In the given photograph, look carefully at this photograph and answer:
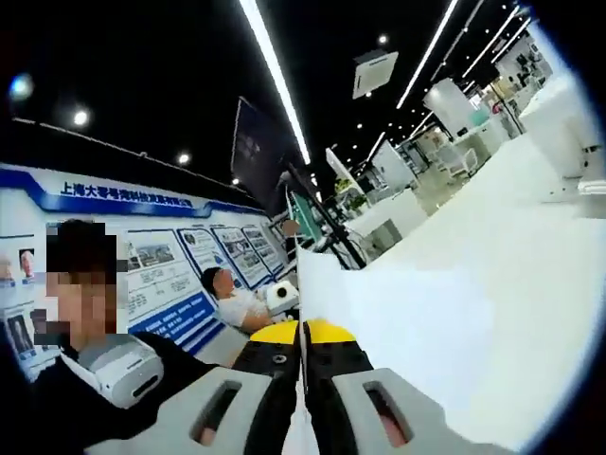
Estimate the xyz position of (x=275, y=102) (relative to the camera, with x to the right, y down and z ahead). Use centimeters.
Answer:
(-42.8, -201.3, 266.1)

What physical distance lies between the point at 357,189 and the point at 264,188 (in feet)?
8.675

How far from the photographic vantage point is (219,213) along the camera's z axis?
3368 millimetres

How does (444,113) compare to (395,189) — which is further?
(444,113)

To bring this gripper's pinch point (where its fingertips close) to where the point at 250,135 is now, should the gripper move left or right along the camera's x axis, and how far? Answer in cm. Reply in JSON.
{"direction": "left", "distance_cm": 25.4}

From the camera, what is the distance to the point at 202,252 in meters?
2.254

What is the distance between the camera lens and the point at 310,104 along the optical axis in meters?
3.087

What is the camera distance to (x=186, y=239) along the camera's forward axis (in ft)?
6.927

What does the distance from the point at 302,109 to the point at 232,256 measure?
2.784m

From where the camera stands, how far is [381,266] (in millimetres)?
539

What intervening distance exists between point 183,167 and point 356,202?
2939 mm

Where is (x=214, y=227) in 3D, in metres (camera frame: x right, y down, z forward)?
(-1.380, -0.058, 2.931)

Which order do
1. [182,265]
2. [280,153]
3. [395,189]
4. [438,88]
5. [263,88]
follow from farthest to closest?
[438,88] > [395,189] > [263,88] > [182,265] > [280,153]

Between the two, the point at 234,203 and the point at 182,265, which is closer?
the point at 182,265

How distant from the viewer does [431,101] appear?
4.041m

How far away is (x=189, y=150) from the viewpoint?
2500 mm

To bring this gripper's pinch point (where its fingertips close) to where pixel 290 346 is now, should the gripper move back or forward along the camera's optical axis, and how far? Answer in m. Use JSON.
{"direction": "back", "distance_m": 0.050}

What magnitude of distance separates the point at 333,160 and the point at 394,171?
54.43 inches

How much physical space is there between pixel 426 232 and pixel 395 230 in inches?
62.98

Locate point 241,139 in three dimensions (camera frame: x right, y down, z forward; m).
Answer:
(-0.306, -0.460, 0.905)

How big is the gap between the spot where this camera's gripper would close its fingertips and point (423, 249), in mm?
415

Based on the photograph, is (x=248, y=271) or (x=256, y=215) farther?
(x=256, y=215)

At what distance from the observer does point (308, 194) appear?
3.143 feet

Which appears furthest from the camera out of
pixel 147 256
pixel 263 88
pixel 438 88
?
pixel 438 88

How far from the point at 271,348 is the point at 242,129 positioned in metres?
0.976

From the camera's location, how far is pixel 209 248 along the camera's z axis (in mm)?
2457

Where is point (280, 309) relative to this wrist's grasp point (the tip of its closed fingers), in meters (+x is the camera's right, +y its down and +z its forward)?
(-0.059, 0.118, 0.286)
